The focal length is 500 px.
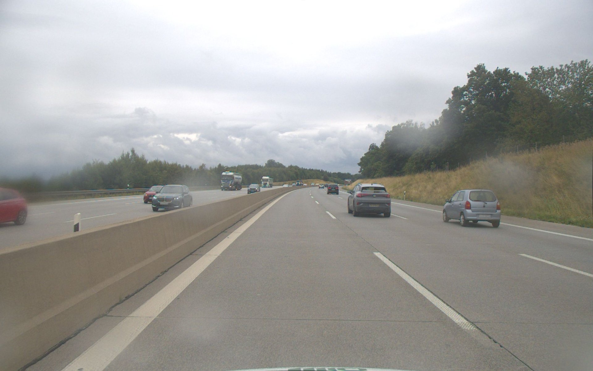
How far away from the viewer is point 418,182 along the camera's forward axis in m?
79.3

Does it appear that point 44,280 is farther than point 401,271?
No

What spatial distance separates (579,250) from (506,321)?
8.36 meters

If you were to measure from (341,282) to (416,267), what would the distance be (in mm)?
2377

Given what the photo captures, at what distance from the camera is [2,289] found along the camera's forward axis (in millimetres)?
3937

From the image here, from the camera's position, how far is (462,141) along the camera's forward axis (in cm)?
7971

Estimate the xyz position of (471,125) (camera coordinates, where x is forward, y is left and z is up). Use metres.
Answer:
(77.00, -26.20, 8.45)

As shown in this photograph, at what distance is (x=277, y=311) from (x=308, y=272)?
266 centimetres

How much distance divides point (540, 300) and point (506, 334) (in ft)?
6.49

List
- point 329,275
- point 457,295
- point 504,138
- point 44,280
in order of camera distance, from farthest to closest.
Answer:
point 504,138, point 329,275, point 457,295, point 44,280

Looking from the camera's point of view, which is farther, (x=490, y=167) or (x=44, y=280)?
(x=490, y=167)

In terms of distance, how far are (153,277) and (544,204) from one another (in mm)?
30031

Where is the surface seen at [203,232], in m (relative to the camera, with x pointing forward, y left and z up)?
(12.40, 2.44, -1.18)

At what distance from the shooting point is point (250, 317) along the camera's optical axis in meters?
5.70

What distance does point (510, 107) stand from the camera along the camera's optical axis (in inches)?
2924

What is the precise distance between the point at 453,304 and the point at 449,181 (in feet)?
186

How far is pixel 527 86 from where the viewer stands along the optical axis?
65995mm

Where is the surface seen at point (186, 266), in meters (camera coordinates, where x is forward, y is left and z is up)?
(9.20, 2.12, -1.47)

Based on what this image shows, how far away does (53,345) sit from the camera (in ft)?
14.8

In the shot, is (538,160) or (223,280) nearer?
(223,280)

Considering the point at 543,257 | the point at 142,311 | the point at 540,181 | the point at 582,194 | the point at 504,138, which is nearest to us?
the point at 142,311

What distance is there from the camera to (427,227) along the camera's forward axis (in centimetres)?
1862

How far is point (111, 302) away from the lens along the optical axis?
19.6ft
